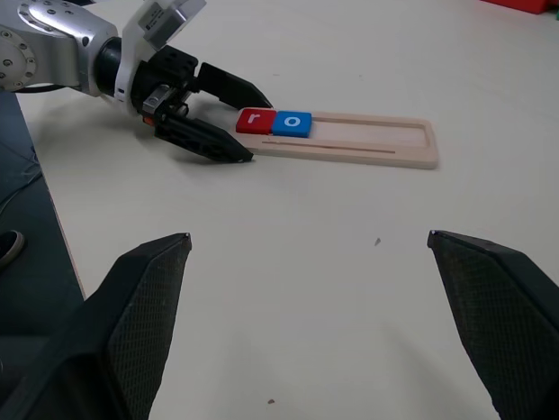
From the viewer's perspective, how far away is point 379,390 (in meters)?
0.158

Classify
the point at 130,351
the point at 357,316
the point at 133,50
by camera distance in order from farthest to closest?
the point at 133,50 > the point at 357,316 > the point at 130,351

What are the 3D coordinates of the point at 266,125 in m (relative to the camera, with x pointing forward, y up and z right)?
(0.301, 0.071, -0.011)

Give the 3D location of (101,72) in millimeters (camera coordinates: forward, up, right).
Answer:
(279, 109, -142)

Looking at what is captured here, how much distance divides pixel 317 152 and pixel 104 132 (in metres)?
0.196

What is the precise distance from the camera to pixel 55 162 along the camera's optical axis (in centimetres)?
29.7

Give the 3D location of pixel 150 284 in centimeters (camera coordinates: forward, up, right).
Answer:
(7.2, -1.5, -2.6)

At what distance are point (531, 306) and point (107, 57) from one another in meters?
0.310

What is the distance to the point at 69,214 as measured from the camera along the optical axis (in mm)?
251

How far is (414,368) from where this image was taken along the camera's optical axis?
161 millimetres

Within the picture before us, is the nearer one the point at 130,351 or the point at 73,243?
the point at 130,351

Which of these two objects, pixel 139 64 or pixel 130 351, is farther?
pixel 139 64

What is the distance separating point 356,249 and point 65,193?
22.1 cm

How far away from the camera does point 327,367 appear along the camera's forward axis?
16.8 centimetres

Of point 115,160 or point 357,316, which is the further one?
point 115,160

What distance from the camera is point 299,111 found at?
0.328 metres

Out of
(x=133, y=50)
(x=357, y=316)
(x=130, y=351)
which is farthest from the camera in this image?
(x=133, y=50)

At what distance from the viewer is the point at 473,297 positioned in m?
0.082

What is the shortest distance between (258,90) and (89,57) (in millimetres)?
139

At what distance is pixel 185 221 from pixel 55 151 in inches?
6.35

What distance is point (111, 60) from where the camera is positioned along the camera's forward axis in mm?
275

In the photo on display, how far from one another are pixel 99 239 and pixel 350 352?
0.570 ft

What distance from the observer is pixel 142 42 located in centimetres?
25.7
